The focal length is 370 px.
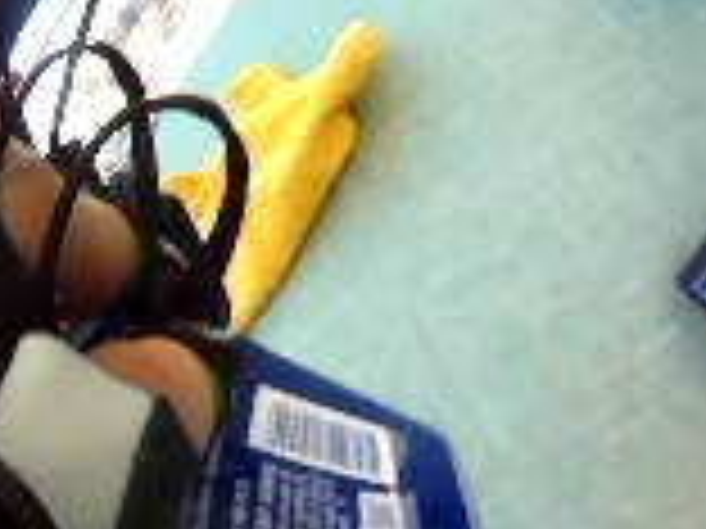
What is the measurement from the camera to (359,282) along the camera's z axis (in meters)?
0.22

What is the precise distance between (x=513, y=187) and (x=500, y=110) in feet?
0.15

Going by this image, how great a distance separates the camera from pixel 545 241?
0.15m

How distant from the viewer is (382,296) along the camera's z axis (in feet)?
0.67

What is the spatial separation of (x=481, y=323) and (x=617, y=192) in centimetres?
8.7

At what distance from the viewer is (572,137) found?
145 mm

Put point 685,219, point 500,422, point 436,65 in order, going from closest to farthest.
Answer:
point 685,219, point 500,422, point 436,65

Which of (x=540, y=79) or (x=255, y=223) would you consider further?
(x=255, y=223)

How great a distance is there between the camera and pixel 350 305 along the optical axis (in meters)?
0.22

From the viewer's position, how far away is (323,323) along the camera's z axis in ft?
0.76

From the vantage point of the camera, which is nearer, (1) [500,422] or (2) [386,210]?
(1) [500,422]

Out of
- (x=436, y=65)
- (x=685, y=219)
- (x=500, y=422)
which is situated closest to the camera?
(x=685, y=219)

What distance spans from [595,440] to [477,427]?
0.06m

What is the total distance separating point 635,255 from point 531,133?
0.08 m

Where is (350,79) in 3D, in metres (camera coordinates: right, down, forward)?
(-0.010, -0.106, 0.208)

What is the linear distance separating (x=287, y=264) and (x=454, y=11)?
199 millimetres

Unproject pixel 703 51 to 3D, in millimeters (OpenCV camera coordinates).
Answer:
(161, -122, 109)

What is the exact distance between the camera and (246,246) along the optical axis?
0.861ft

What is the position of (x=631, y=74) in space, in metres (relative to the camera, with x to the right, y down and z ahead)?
(0.123, -0.100, 0.131)

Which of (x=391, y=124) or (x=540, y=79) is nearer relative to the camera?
(x=540, y=79)

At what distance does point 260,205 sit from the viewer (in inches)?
9.89

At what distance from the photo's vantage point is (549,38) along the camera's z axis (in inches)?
6.40
